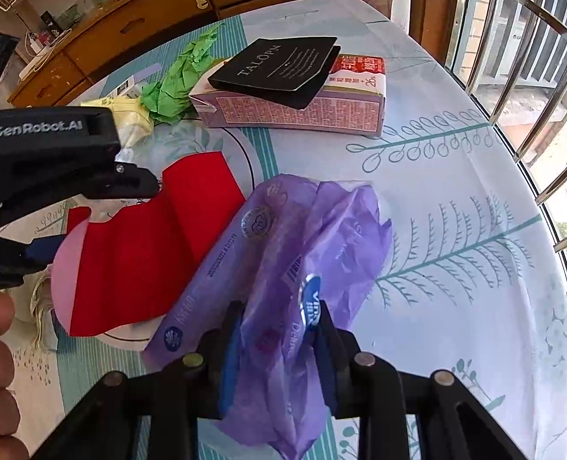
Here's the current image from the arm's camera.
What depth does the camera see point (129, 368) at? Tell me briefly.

Maybe 5.7 inches.

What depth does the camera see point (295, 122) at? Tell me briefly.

Maybe 7.0 inches.

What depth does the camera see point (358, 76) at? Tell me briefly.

Maybe 5.7 inches.

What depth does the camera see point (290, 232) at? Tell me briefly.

Maybe 4.7 inches.

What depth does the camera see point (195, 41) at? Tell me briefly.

Maybe 7.5 inches.

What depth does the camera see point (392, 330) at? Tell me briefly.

Maybe 5.1 inches.

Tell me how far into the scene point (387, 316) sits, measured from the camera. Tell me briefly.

Roughly 5.2 inches.

